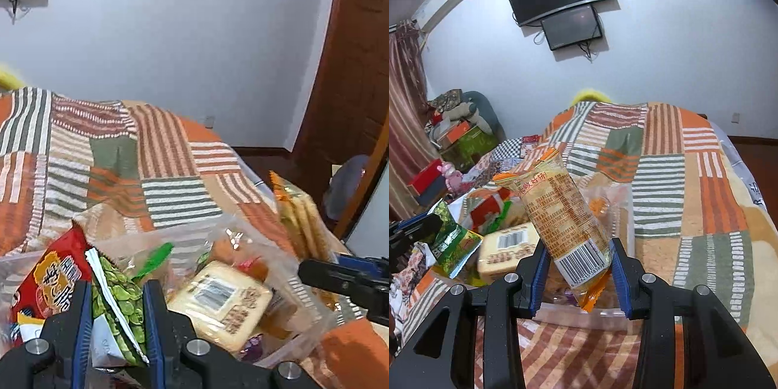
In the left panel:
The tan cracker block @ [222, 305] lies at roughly 18 cm from the camera.
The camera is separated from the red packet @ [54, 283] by 19 cm.
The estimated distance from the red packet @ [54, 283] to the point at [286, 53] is 219 cm.
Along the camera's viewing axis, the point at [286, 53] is 193 cm out.
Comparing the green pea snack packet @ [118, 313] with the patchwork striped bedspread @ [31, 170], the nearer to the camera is the green pea snack packet.
